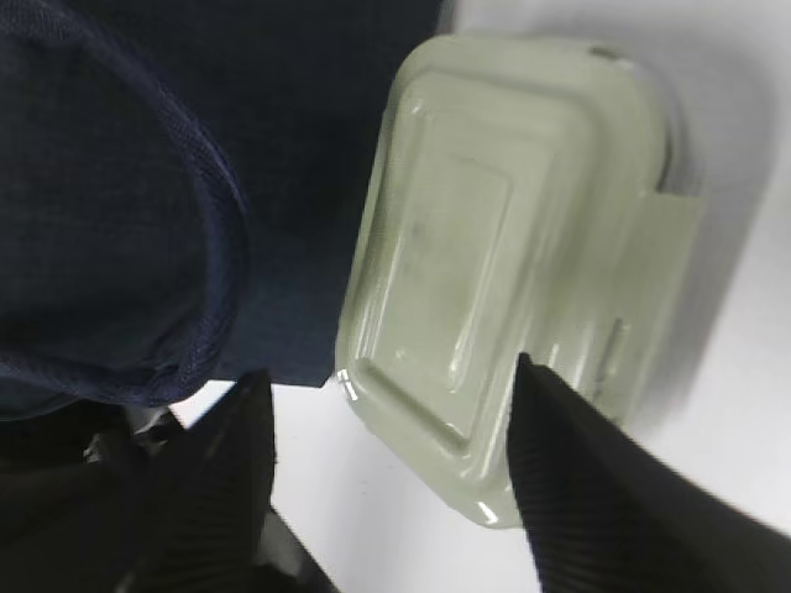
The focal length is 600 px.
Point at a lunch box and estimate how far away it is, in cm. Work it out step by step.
Pixel: (494, 247)
Edges: (466, 516), (569, 39)
Size in the image = √((569 − 466)² + (516 − 39)²) = 488 px
Physical size ≈ 13.9 cm
Depth = focal length × physical size ÷ size in the image = 600 × 13.9 ÷ 488 = 17.1 cm
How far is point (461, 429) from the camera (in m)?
0.182
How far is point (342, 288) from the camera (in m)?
0.281
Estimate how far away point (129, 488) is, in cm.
7.5
